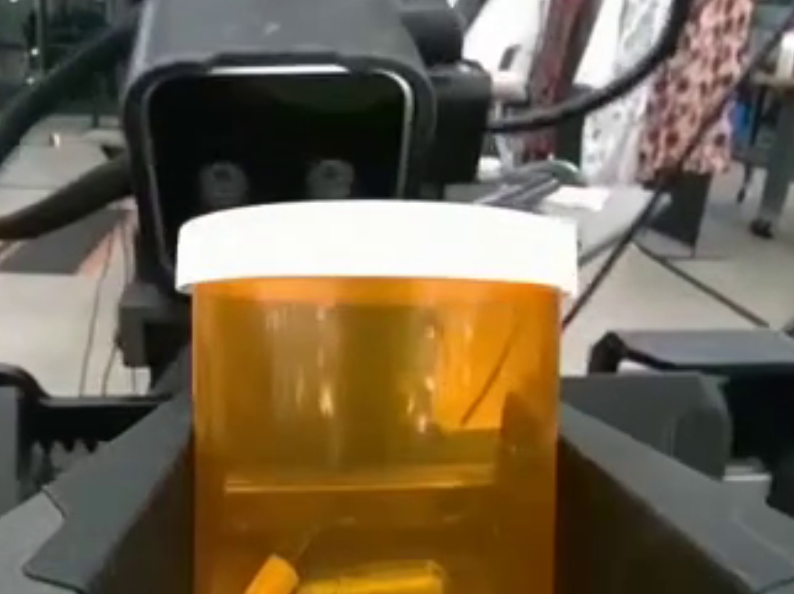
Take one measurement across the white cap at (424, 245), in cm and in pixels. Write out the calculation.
Real size: about 4.3 cm
Endpoints: (179, 244), (575, 247)
Apparent size = sqrt((575 - 179)^2 + (247 - 244)^2) = 396 px
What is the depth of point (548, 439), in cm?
8.8
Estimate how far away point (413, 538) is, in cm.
8.1
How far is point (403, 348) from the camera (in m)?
0.078
